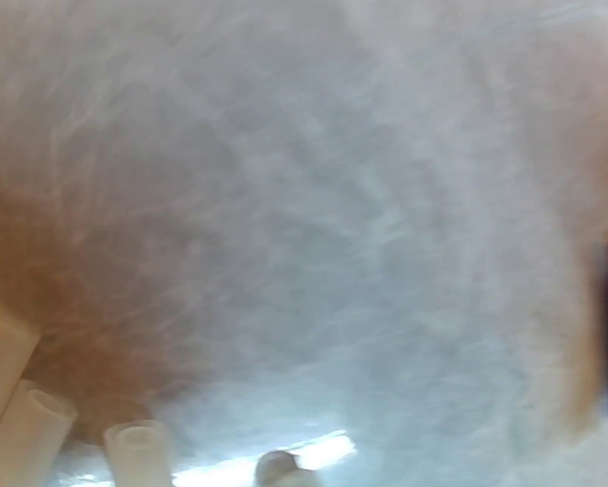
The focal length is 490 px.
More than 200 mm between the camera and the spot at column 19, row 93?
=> no
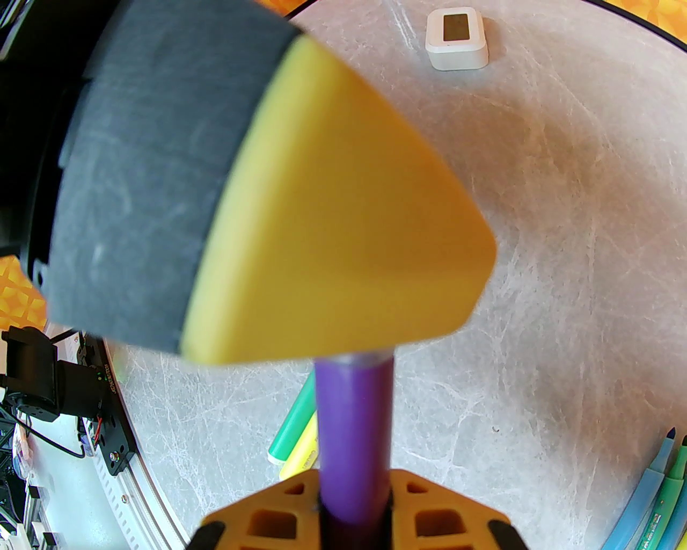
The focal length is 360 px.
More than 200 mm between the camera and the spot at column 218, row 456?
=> yes
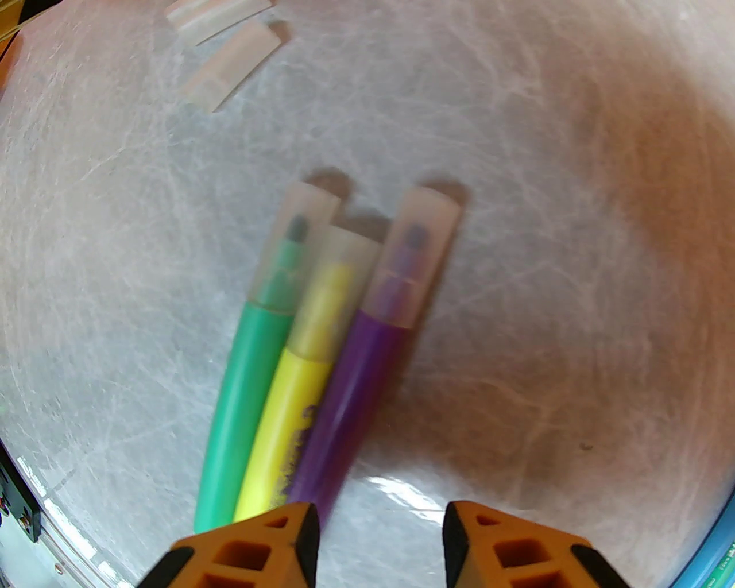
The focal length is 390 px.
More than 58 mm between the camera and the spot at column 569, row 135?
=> yes
